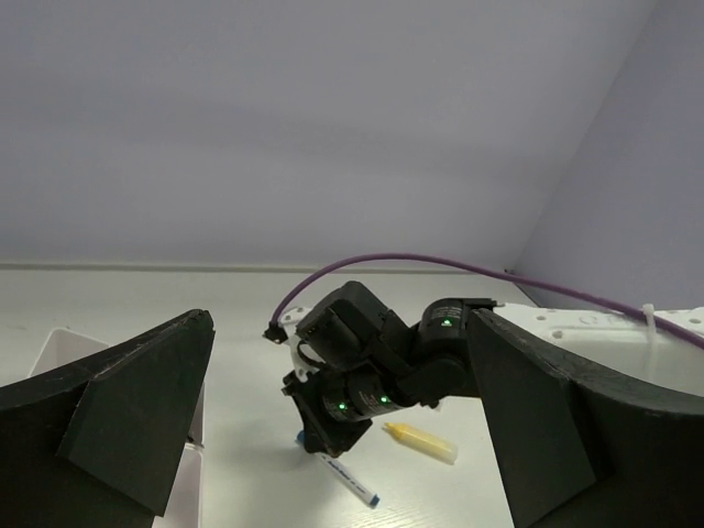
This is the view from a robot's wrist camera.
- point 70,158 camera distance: 61.6 cm
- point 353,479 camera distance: 50.1 cm
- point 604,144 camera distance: 91.5 cm
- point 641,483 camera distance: 6.2 cm
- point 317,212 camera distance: 82.1 cm
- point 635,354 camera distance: 30.6 cm
